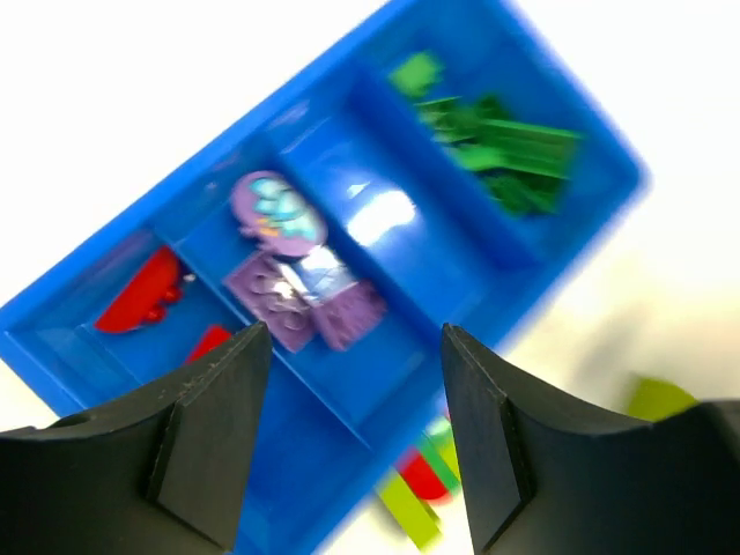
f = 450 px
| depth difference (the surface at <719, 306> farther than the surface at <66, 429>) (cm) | 33.6 |
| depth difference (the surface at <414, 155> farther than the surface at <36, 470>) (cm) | 27.5 |
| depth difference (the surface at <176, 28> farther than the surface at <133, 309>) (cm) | 4.8 |
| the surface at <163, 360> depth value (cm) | 29.9 |
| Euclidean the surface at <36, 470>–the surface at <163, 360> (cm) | 27.4 |
